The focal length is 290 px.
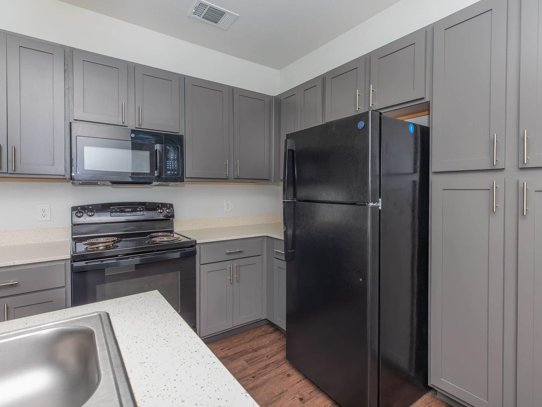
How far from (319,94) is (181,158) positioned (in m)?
1.26

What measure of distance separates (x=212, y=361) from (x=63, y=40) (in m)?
2.59

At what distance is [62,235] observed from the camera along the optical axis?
7.22ft

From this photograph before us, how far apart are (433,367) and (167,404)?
174 centimetres

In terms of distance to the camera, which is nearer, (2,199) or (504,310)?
(504,310)

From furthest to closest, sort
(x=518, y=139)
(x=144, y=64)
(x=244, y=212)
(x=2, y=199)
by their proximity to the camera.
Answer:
(x=244, y=212) → (x=144, y=64) → (x=2, y=199) → (x=518, y=139)

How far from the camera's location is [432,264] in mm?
1686

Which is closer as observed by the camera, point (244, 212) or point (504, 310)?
point (504, 310)

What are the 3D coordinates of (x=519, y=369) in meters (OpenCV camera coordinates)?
(1.17, 0.78, 1.35)

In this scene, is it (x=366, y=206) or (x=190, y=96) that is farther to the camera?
(x=190, y=96)

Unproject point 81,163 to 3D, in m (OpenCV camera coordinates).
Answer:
(-1.27, -0.27, 1.96)

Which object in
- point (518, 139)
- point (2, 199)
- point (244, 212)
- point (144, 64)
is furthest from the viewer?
point (244, 212)

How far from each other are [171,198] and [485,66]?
2.41m

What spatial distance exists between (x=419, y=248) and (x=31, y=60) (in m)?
2.65

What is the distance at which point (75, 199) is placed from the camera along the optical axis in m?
2.25

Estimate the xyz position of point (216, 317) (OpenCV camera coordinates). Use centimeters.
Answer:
(-44, 93, 236)

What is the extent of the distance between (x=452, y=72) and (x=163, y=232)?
2.33 metres

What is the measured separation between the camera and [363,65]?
204 centimetres

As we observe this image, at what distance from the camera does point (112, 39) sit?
236 centimetres

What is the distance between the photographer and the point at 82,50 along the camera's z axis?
2.06m

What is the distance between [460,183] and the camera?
155 cm

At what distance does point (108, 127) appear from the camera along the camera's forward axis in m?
2.04

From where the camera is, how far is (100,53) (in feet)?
7.62
